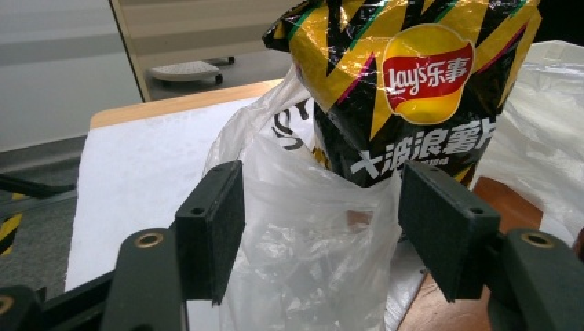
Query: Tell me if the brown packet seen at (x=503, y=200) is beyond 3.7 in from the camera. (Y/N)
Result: Y
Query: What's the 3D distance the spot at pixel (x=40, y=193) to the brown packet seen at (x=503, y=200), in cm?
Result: 138.9 cm
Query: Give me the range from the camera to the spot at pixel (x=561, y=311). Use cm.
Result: 4.6 cm
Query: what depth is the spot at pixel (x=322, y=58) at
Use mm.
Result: 153 mm
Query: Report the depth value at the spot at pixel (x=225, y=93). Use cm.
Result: 52.3 cm
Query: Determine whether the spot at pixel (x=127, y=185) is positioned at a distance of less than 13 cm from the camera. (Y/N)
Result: N
